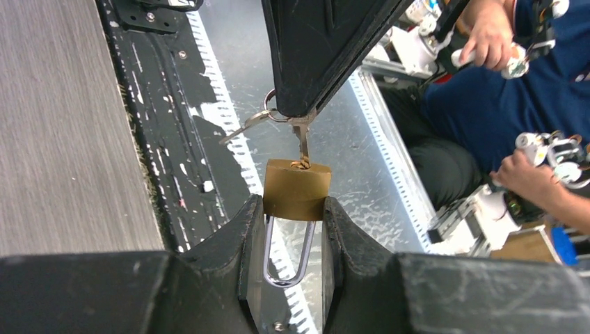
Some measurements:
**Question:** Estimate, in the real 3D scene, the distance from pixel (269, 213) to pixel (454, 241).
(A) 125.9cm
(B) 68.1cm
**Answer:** B

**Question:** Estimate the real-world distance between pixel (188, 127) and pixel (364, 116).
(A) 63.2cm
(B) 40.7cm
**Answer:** B

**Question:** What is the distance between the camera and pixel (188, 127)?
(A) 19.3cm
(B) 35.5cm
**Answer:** B

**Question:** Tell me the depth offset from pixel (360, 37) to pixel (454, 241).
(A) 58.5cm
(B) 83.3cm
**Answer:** A

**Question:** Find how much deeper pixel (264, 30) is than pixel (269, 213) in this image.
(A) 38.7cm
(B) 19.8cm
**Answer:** A

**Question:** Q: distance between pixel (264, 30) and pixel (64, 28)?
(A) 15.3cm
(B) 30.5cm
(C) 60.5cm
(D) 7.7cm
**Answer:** B

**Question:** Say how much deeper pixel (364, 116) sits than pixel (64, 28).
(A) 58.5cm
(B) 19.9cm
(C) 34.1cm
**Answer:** C

